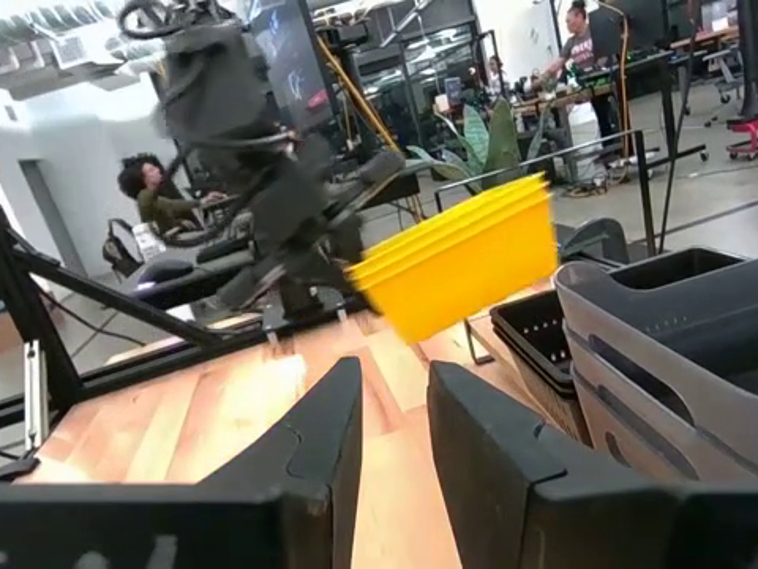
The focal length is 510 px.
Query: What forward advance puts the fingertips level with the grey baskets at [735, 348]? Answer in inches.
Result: ~5.0 in
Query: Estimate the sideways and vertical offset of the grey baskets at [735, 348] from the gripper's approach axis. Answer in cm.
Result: right 17.4 cm and down 6.0 cm
